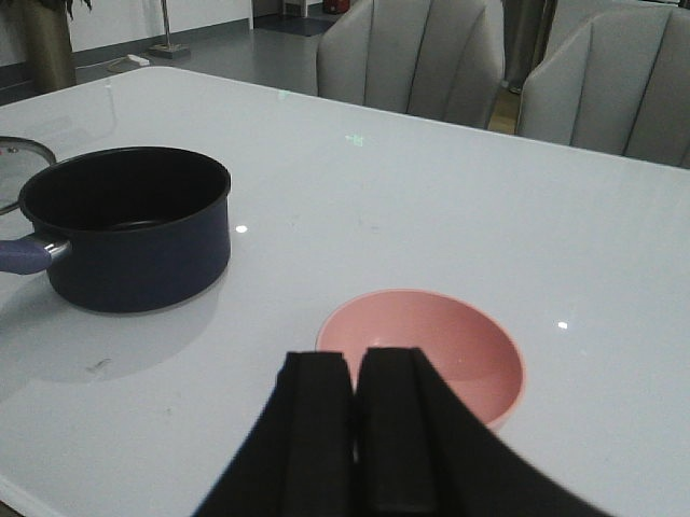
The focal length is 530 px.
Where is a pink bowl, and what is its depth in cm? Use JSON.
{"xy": [466, 345], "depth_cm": 39.4}
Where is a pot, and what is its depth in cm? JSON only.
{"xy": [130, 237], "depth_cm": 40.5}
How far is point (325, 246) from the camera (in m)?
0.559
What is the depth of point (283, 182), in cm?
68.5
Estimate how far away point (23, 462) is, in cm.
33.0
